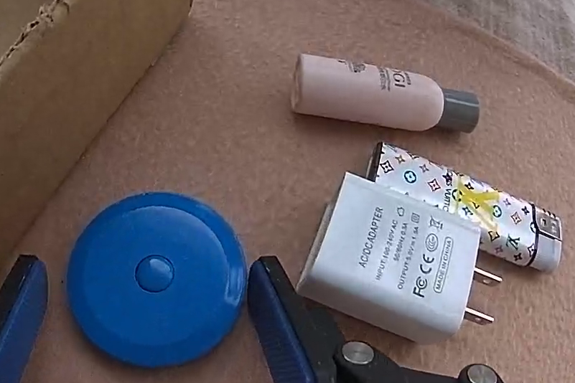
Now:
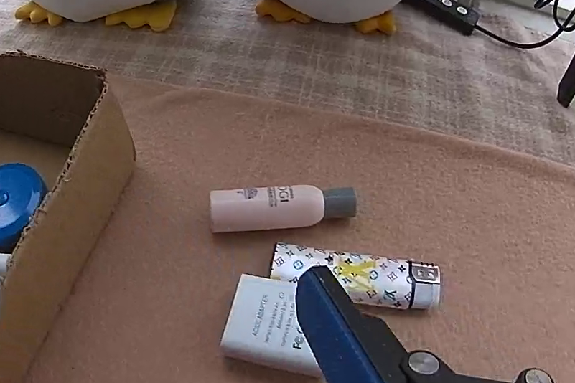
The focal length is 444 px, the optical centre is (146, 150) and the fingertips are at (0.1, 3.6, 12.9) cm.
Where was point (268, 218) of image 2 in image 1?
[373, 106]
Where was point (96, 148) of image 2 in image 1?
out of view
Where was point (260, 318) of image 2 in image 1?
[372, 240]
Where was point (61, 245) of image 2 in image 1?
[80, 79]
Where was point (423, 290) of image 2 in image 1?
[546, 244]
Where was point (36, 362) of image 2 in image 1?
[9, 264]
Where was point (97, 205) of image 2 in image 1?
[137, 41]
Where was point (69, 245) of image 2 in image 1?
[91, 85]
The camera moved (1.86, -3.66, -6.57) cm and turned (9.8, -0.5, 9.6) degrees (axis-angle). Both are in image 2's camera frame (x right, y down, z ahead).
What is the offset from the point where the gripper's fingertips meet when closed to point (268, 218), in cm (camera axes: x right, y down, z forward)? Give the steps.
Same point in image 1: (373, 106)
Lens distortion: too large to triangulate
Depth by eye ≈ 19.9 cm
Right of the camera ≈ 5.7 cm
Down from the camera ≈ 3.2 cm
From the fingertips = (right, down, depth) - fingertips = (5.7, 3.2, 19.9) - (0.1, 3.6, 12.9) = (5.6, -0.4, 7.0) cm
Between the fingers? no
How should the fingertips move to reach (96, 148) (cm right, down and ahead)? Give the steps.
Same point in image 1: out of view, so can't triangulate
Depth by eye ≈ 19.5 cm
Right of the camera = (x - centre x) * depth / focal length = (96 - 146) * 19.5 / 444 = -2.2 cm
Down from the camera = (y - centre y) * depth / focal length = (148 - 150) * 19.5 / 444 = -0.1 cm
From the fingertips = (right, down, depth) - fingertips = (-2.2, -0.1, 19.5) - (0.1, 3.6, 12.9) = (-2.3, -3.7, 6.6) cm
Between the fingers? no
